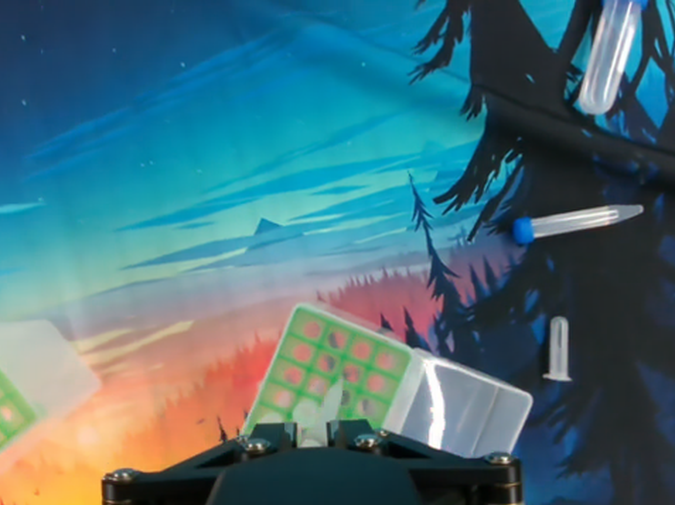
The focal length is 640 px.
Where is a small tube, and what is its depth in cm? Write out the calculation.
Location: (610, 36)
Edges: (591, 48), (626, 60)
Span in pixels = √((626 - 591)² + (60 - 48)²) = 37 px
Actual span ≈ 2.9 cm
Depth = focal length × actual span / span in pixels = 640 × 2.9 / 37 = 50.2 cm
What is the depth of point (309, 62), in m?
0.560
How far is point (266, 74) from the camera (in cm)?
56.3
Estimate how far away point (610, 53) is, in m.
0.529
